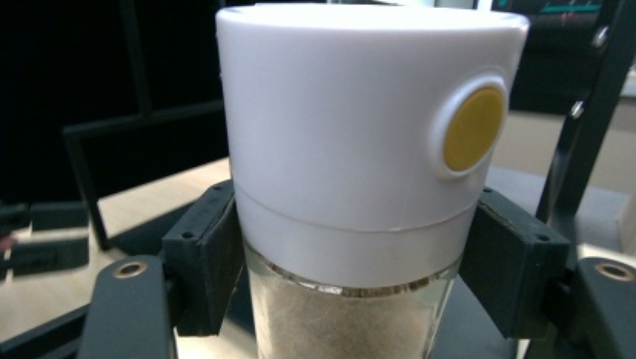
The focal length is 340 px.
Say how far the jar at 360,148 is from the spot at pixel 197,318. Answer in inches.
approx. 2.1 in
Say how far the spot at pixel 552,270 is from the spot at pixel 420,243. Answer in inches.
approx. 1.2 in
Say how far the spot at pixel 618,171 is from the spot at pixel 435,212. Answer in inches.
approx. 57.9 in
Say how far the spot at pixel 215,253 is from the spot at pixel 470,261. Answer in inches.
approx. 2.5 in
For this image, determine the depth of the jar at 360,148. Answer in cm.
approx. 5.1 cm
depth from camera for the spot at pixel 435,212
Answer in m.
approx. 0.060 m
